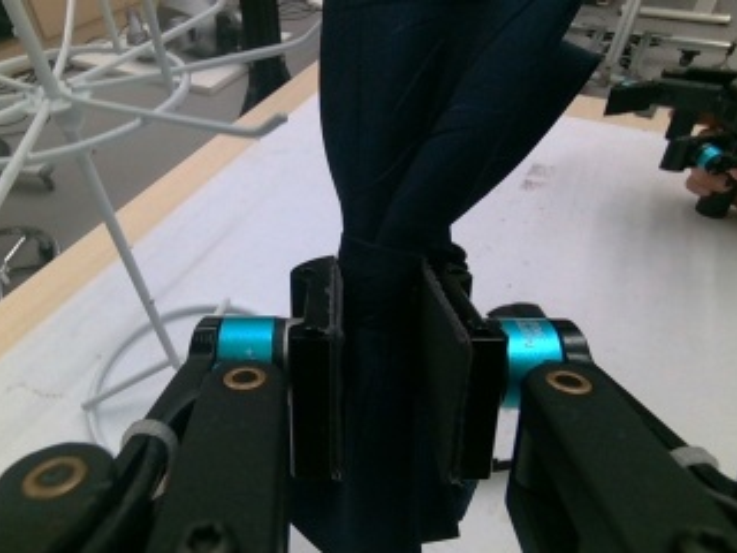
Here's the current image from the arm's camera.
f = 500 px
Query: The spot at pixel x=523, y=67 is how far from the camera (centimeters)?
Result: 7.8cm.
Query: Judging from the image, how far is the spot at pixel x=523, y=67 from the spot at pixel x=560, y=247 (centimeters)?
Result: ~37.4cm
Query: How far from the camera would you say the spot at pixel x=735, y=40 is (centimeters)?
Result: Roughly 229.1cm.
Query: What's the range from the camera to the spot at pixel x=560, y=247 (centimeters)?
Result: Its depth is about 42.7cm.
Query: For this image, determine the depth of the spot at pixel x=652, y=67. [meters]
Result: 2.198m from the camera.
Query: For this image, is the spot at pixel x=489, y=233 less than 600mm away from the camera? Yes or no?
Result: Yes
